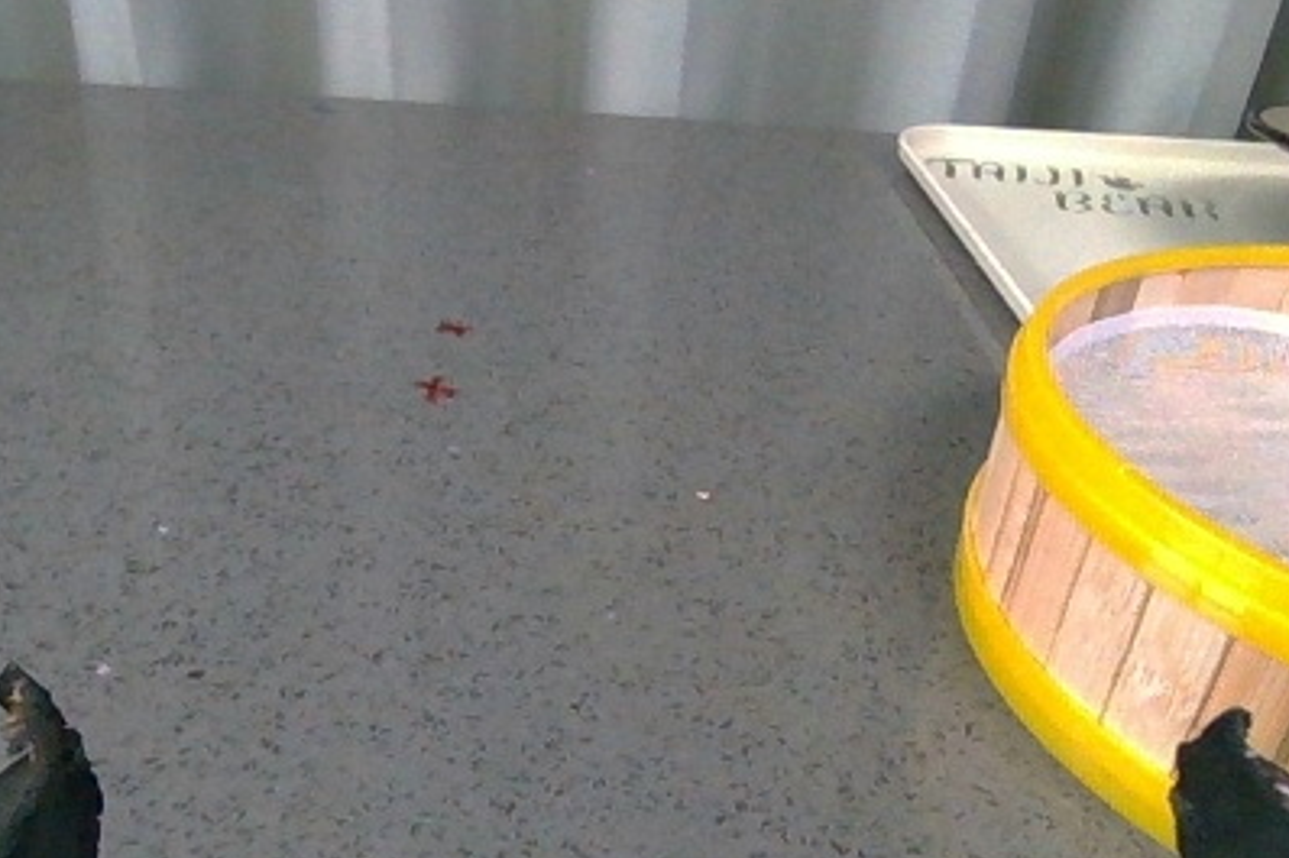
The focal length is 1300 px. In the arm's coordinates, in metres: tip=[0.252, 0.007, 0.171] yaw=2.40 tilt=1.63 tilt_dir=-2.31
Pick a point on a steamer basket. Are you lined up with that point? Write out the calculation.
Steamer basket: at (1118, 616)
Where the gripper would land, going straight down: below the image
Offset right in the image ≈ 0.115 m
Offset up in the image ≈ 0.141 m
Image right, in the arm's axes = (cos(yaw), sin(yaw)) = (cos(2.40), sin(2.40)) = (-0.737, 0.675)
Image up, in the arm's axes = (-sin(yaw), cos(yaw)) = (-0.675, -0.737)
Move = offset right × image right + offset up × image up = 0.115 × (-0.737, 0.675) + 0.141 × (-0.675, -0.737) = (-0.180, -0.026) m
Goal = tip + move = (0.252, 0.007) + (-0.180, -0.026) = (0.072, -0.019) m
Length of the move = √((-0.180)² + (-0.026)²) = 0.182 m
Lined up (within 0.02 m)? 0.182 ≥ 0.02, so no
